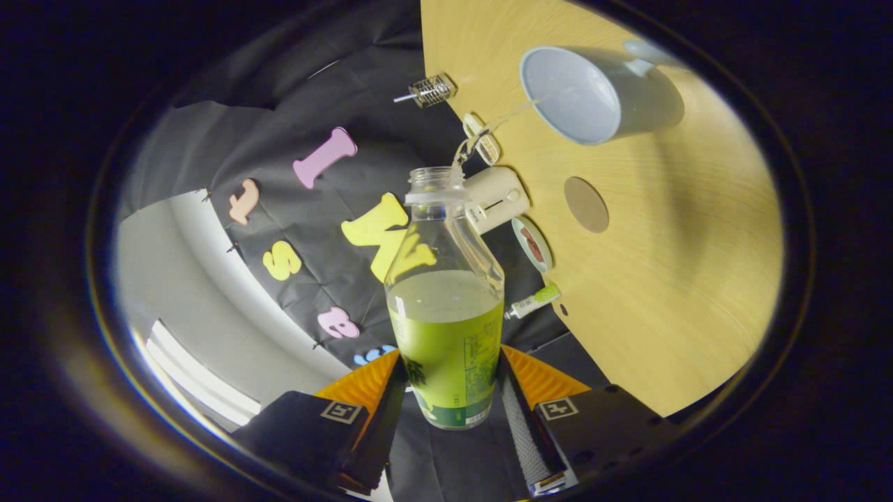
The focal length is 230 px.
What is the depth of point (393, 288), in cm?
9.9
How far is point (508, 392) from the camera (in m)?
0.091
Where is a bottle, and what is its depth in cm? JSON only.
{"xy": [444, 290], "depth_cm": 9.3}
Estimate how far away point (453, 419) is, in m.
0.111
